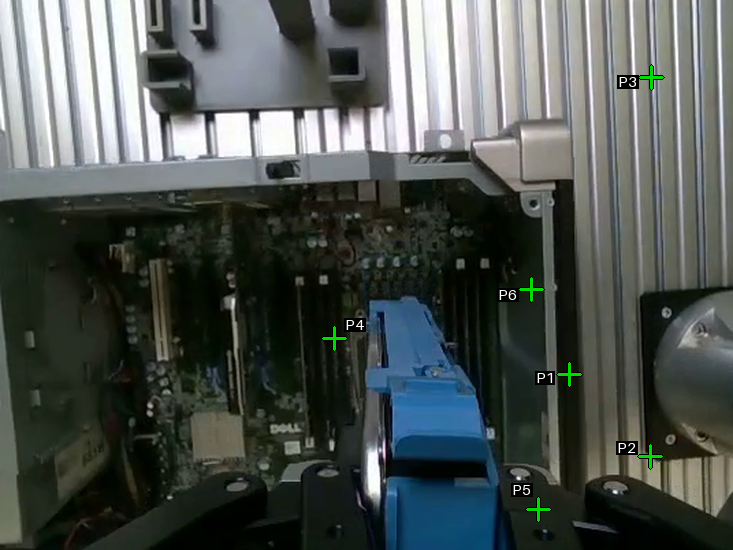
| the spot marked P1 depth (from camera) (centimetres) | 34 |
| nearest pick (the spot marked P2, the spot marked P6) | spot marked P6 |
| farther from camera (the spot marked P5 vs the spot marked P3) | spot marked P3 |
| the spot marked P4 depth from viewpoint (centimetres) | 48 |
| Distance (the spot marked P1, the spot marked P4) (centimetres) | 21 |
